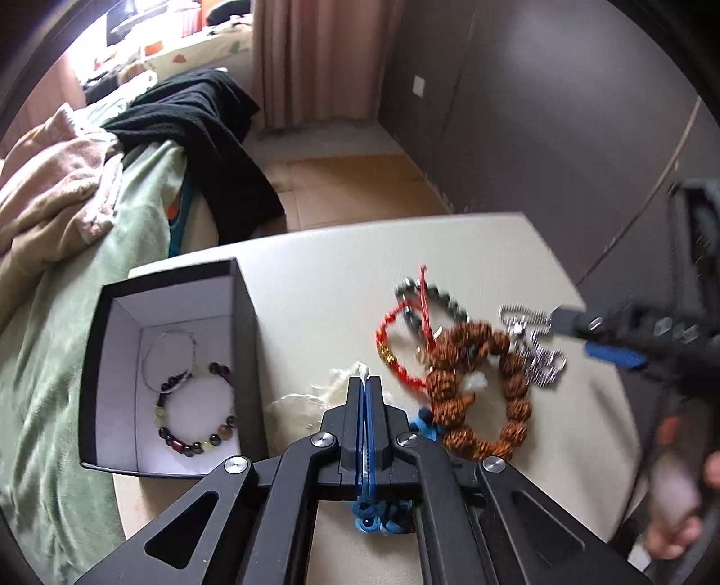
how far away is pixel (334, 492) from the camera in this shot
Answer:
It's roughly 66 mm from the lens.
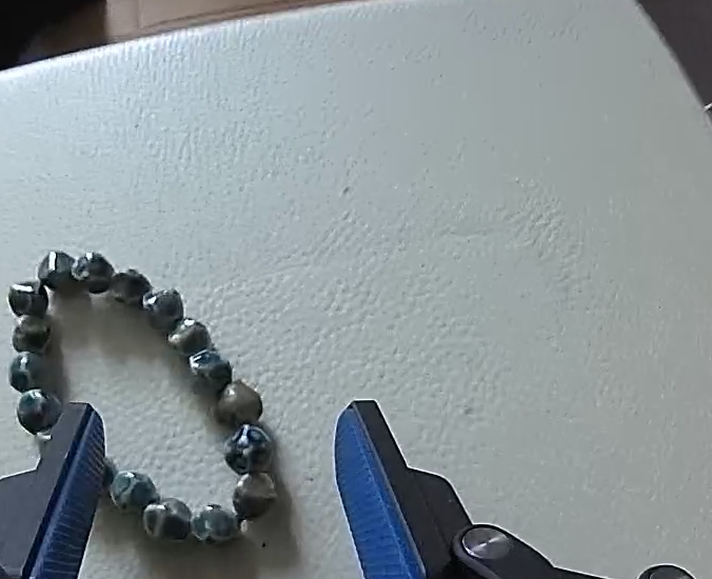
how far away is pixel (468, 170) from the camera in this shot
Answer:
It's roughly 164 mm from the lens.
